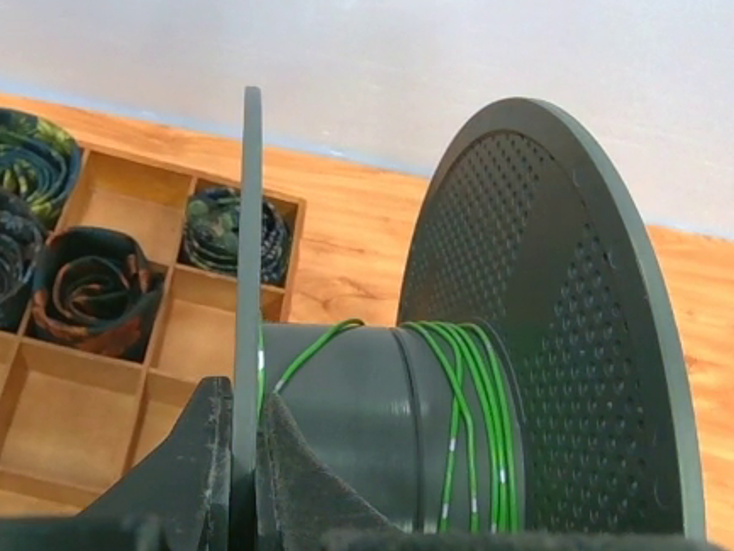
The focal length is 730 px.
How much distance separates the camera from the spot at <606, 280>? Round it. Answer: 15 centimeters.
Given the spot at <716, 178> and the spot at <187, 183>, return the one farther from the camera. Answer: The spot at <716, 178>.
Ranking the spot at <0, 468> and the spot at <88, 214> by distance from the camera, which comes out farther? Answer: The spot at <88, 214>.
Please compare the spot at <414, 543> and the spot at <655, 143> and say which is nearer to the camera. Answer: The spot at <414, 543>.
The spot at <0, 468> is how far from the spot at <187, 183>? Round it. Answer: 26 centimeters.
